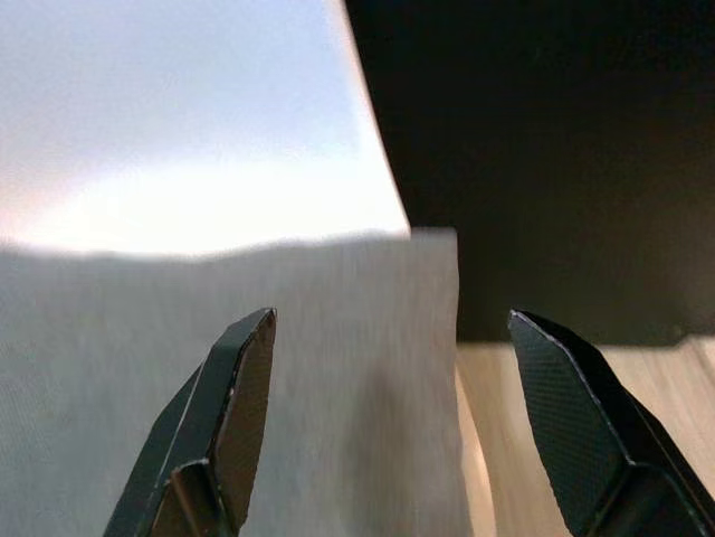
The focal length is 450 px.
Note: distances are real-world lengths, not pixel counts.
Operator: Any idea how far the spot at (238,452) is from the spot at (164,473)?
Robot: about 1.5 cm
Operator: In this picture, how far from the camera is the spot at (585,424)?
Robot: about 7.6 cm
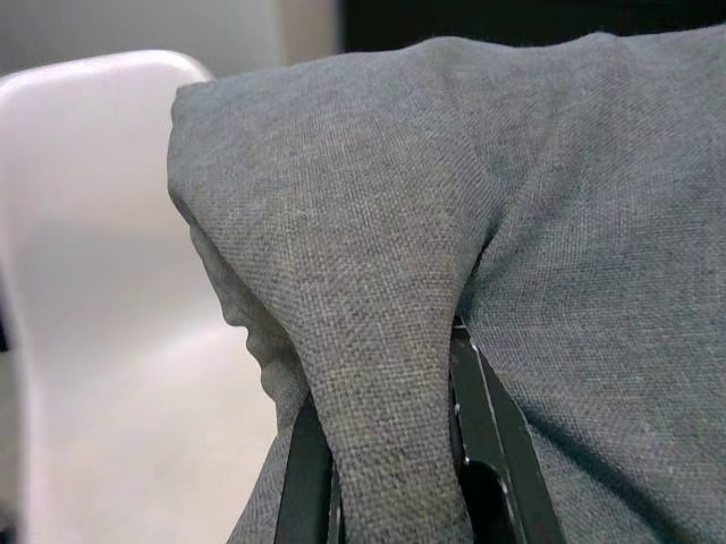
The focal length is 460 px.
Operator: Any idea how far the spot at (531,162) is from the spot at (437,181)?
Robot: about 3.6 cm
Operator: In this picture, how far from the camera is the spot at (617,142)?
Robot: about 11.8 cm
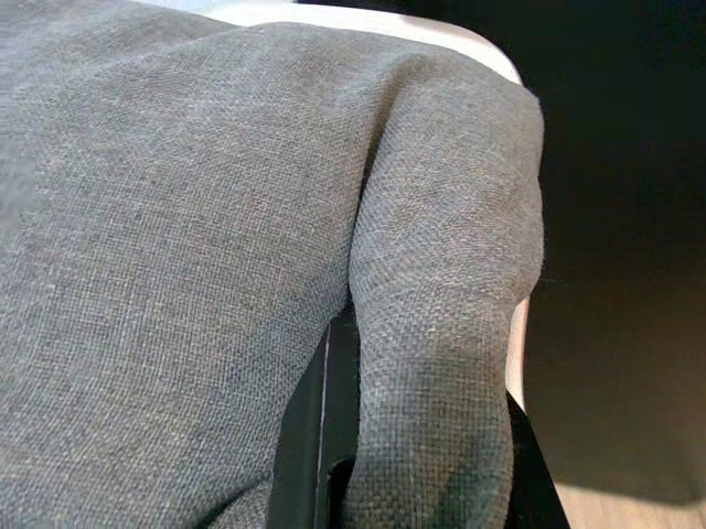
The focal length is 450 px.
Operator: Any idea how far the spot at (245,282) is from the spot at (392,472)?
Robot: about 4.6 cm
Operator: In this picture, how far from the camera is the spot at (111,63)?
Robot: about 12.1 cm
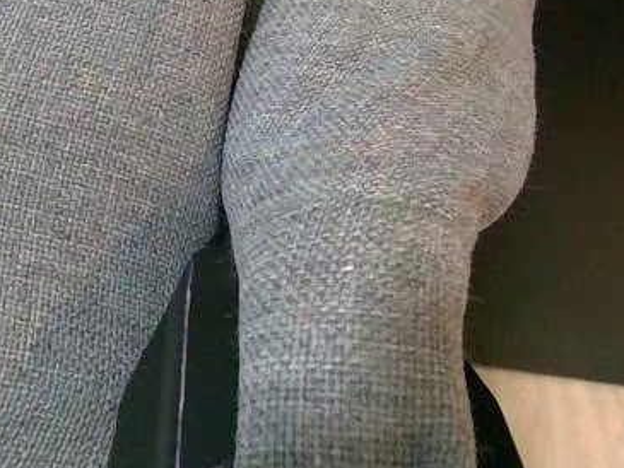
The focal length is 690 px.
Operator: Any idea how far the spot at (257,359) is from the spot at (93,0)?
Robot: about 6.0 cm
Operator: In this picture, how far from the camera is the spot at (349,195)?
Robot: about 7.1 cm
